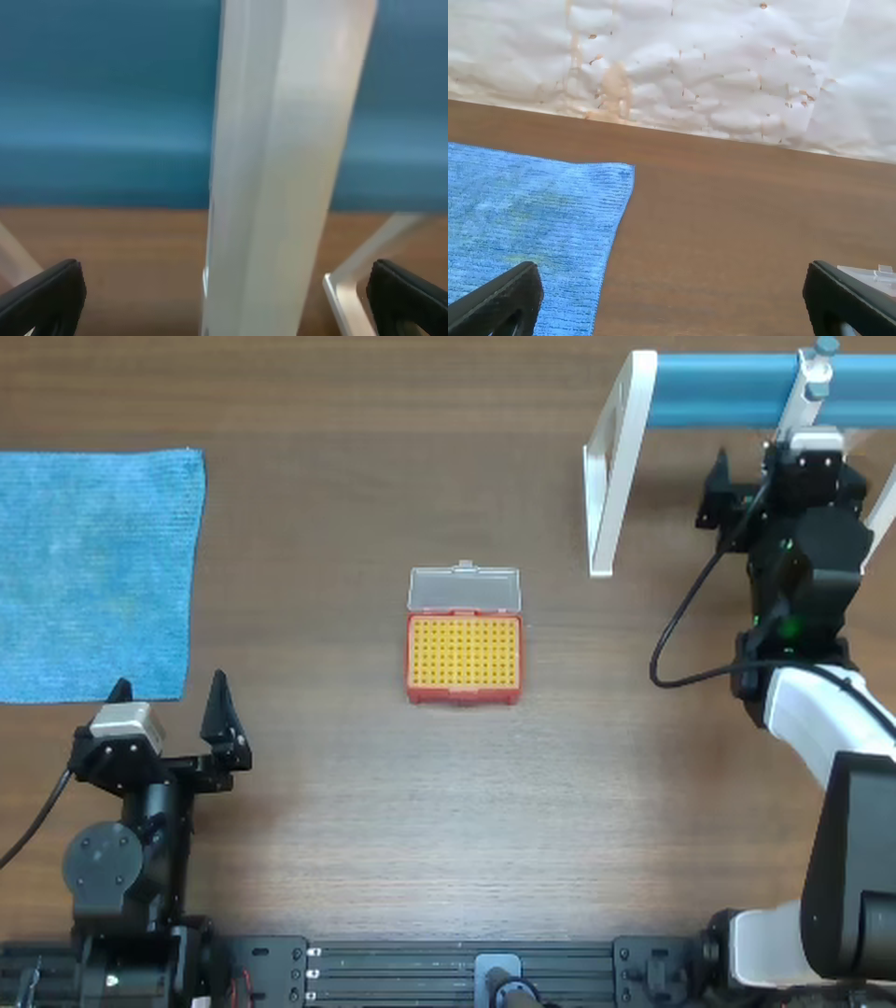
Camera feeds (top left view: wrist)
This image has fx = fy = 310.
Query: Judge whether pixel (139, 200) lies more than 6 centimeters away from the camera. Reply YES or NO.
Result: YES
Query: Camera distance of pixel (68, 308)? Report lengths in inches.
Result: 3.5 inches
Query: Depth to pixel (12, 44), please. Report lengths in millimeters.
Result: 77 millimeters
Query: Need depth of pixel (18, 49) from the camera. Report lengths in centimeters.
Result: 7.7 centimeters
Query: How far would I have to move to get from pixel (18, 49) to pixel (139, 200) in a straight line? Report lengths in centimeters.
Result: 5.1 centimeters
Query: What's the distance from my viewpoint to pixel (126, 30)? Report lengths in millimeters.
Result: 77 millimeters
